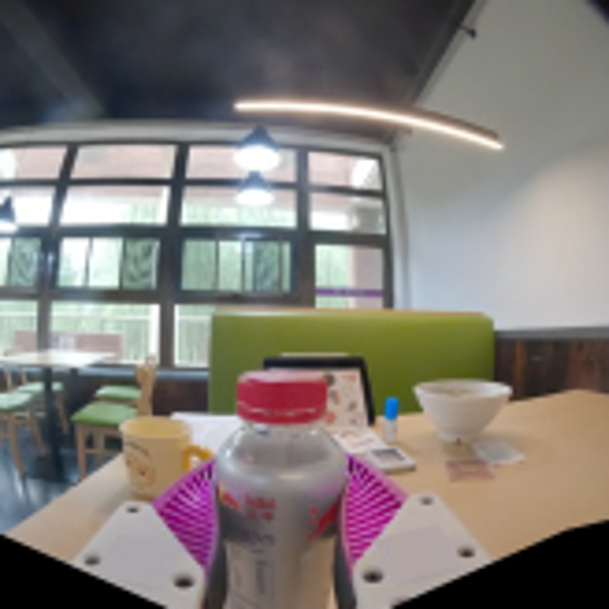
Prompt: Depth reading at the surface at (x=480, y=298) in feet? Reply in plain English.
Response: It's 6.2 feet away.

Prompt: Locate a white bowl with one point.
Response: (x=462, y=410)

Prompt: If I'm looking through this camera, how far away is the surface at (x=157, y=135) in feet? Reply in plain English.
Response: Depth: 9.6 feet.

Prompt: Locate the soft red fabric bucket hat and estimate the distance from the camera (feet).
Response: The camera can't see the soft red fabric bucket hat from here.

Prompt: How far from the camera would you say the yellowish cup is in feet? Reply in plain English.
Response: Somewhere near 1.0 feet.

